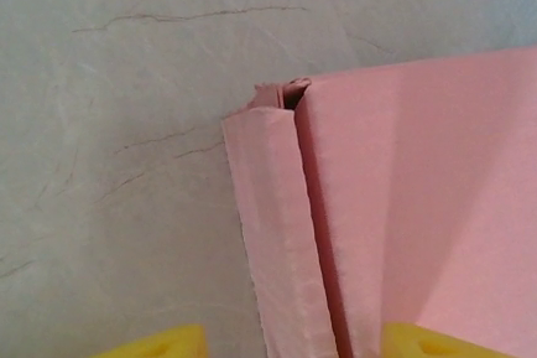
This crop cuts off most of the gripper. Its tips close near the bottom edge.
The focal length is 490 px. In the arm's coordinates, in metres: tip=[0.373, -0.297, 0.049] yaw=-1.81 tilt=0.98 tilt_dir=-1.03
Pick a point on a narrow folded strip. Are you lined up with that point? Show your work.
Narrow folded strip: pixel (276, 276)
Where the gripper would land, going straight down: (291, 350)
Gap right in the image ≈ 0.004 m
Gap up in the image ≈ 0.013 m
Image right, in the arm's axes = (cos(yaw), sin(yaw)) = (cos(-1.81), sin(-1.81)) = (-0.237, -0.972)
Image up, in the arm's axes = (-sin(yaw), cos(yaw)) = (0.972, -0.237)
Move = gap right · image right + gap up · image up = 0.004 · (-0.237, -0.972) + 0.013 · (0.972, -0.237) = (0.012, -0.007) m
Target = tip + move = (0.373, -0.297) + (0.012, -0.007) = (0.385, -0.304) m
Distance to move = √(0.012² + (-0.007)²) = 0.014 m
Lined up (within 0.02 m)? 0.014 < 0.02, so yes
